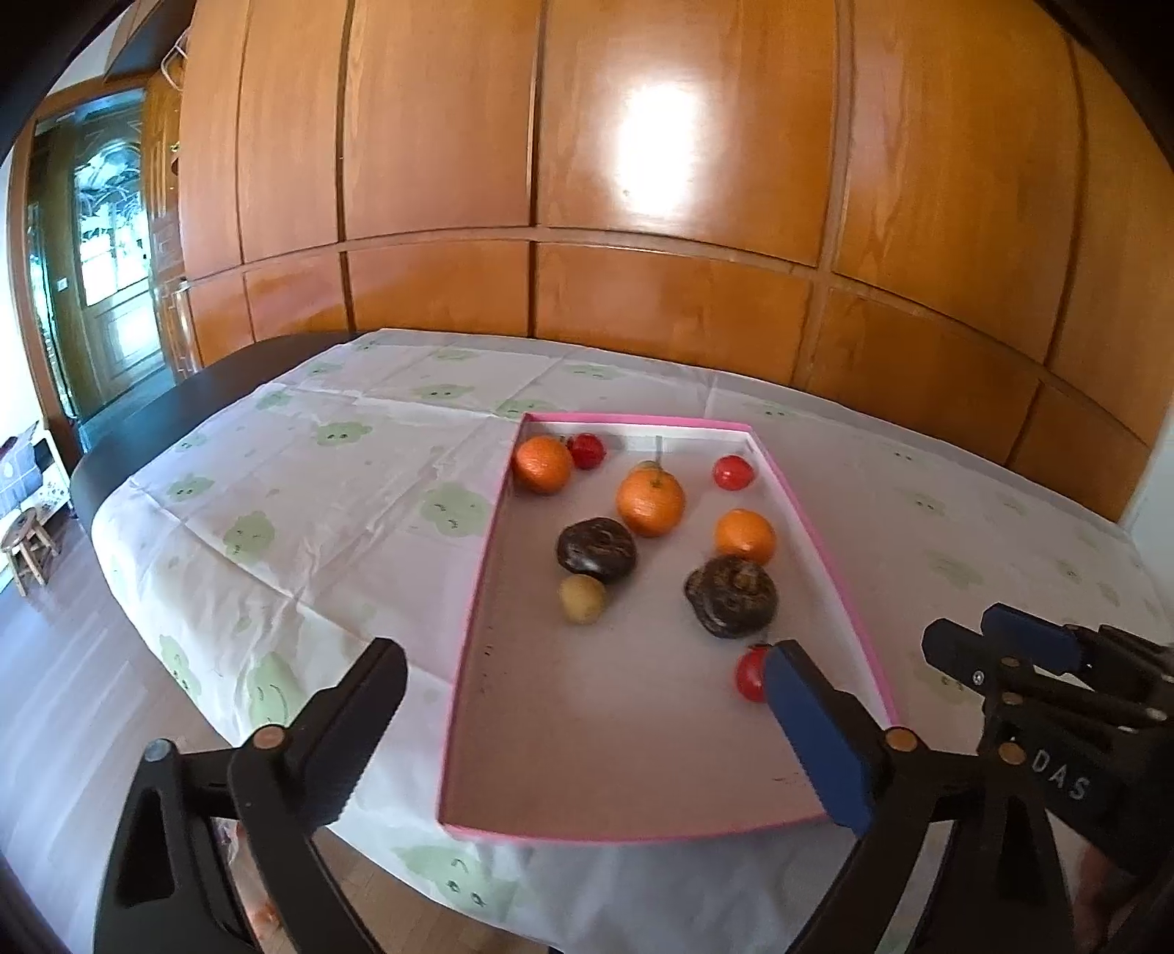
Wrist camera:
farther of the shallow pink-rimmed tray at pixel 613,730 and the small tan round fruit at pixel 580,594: the small tan round fruit
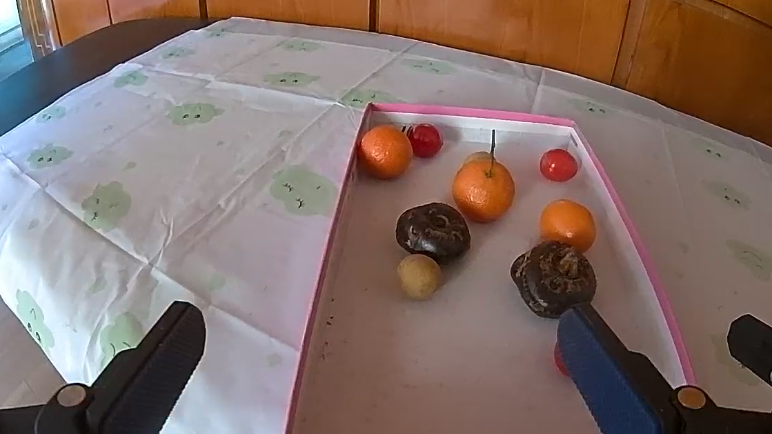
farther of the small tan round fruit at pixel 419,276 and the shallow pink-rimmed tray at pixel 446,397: the small tan round fruit
